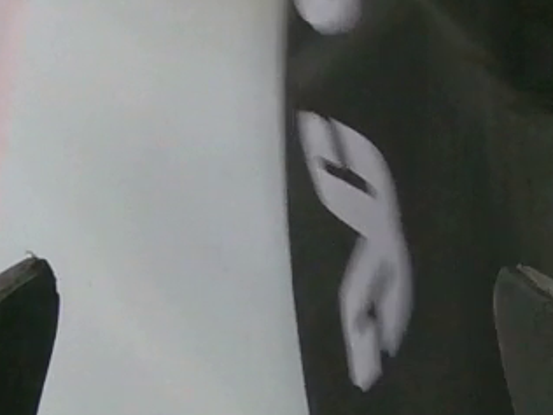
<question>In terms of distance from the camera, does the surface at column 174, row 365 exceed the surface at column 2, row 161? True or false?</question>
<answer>False.</answer>
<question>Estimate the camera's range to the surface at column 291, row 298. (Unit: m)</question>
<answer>0.419</answer>
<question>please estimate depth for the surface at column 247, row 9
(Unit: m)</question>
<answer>0.434</answer>
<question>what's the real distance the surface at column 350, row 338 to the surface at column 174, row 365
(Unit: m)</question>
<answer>0.171</answer>
